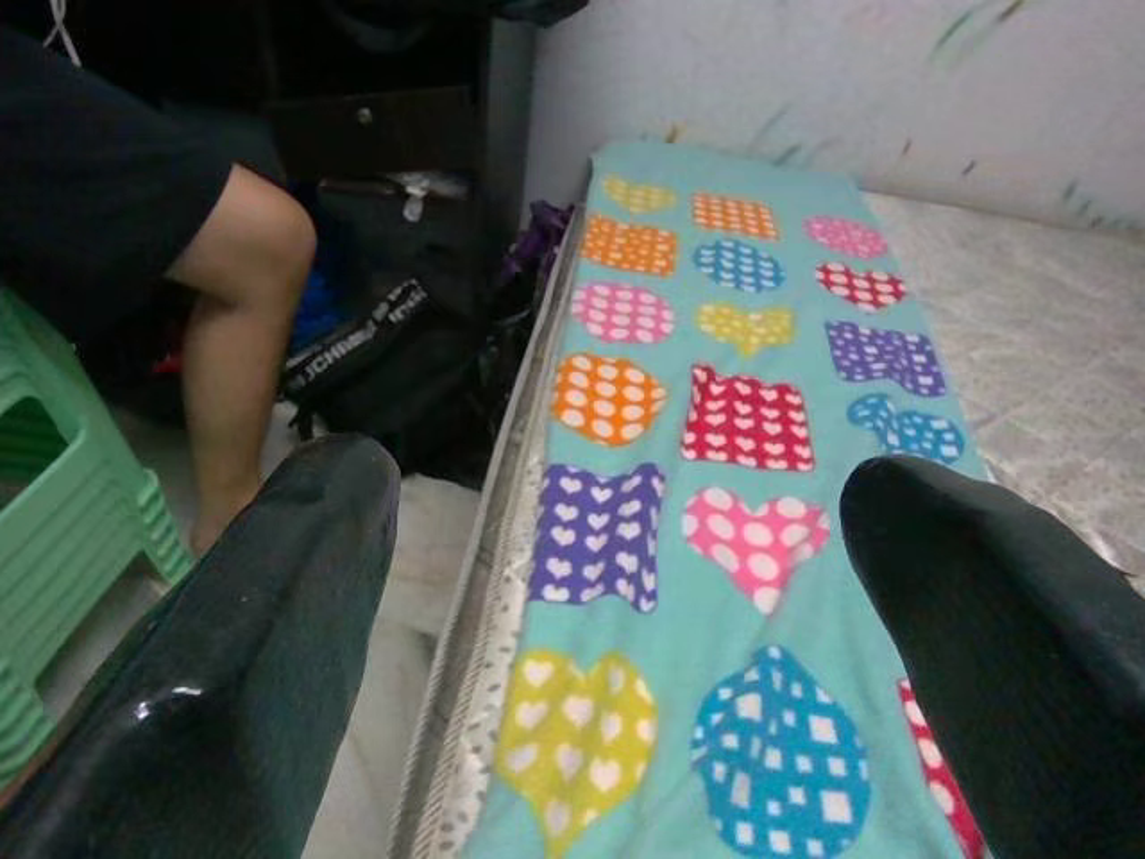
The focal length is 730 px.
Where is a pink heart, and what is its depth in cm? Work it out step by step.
Position in the image: (761, 544)
Edges: (699, 492), (797, 565)
Apparent span = sqrt((797 - 699)^2 + (565 - 492)^2) = 122 px
Actual span: about 10.3 cm
Depth = focal length * actual span / apparent span = 730 * 10.3 / 122 = 61.6 cm
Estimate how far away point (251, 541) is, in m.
0.070
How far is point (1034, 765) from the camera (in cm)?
6.5
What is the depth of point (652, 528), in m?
0.599
